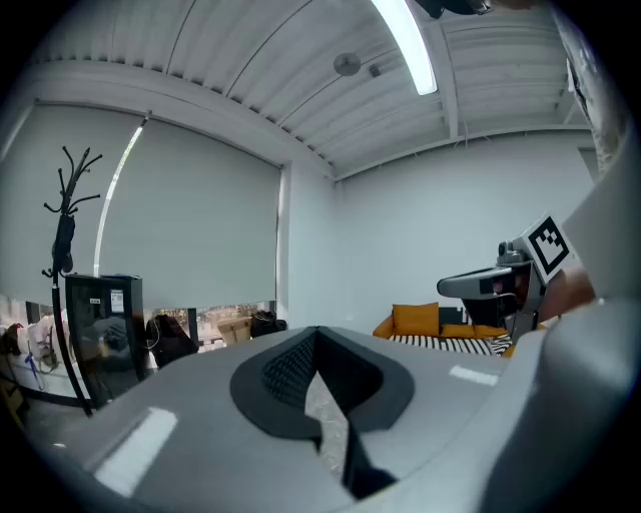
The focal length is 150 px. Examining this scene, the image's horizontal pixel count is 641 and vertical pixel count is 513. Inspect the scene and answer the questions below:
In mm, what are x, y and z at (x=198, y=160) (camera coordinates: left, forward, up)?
(1226, 1167, 947)

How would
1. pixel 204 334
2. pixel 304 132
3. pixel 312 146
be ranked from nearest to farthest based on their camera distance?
pixel 204 334
pixel 304 132
pixel 312 146

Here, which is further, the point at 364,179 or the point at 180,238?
the point at 364,179

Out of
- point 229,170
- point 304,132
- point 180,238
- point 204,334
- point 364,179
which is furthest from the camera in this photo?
point 364,179

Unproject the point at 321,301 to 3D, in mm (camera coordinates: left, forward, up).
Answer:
(-33, 2044, -666)

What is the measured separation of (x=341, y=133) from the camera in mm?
1784

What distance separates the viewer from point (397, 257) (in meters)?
1.943

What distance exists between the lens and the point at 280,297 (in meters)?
1.735

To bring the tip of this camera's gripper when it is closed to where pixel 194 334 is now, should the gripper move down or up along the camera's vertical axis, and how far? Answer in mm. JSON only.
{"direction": "down", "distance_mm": 697}

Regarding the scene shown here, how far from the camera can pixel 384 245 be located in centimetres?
207.3

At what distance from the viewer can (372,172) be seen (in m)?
2.267

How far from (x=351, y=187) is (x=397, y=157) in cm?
89.7

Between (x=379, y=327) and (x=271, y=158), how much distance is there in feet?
8.132

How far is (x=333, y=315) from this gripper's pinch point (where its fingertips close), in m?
2.306

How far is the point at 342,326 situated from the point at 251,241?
189.0 centimetres

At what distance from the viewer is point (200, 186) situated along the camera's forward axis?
1200 mm

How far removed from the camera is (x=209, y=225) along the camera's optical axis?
1.267m

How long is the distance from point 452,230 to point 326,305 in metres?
1.954

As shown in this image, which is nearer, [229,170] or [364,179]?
[229,170]

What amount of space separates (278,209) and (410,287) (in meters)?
2.006

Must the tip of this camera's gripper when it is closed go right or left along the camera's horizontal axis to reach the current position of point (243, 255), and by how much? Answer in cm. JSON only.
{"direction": "left", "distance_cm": 80.3}

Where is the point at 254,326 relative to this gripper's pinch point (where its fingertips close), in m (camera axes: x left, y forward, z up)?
(0.626, 1.216, -0.657)

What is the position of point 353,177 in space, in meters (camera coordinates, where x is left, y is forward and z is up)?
(-0.609, 2.486, 1.335)

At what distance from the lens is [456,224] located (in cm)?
148.2

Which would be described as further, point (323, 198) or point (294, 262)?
point (323, 198)

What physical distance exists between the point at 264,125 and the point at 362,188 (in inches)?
67.34

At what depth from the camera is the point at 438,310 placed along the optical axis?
1.415m
